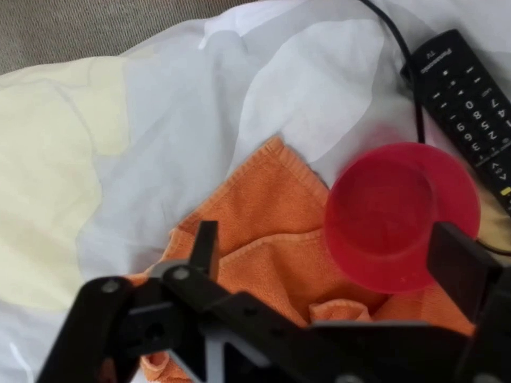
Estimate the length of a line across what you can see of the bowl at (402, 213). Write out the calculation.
Real size ≈ 12.2 cm
Edges: (344, 273), (453, 156)
Size in the image = √((453 − 344)² + (273 − 156)²) = 160 px
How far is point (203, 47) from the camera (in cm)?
32.8
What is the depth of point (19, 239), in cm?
34.1
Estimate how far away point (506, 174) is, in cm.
31.7
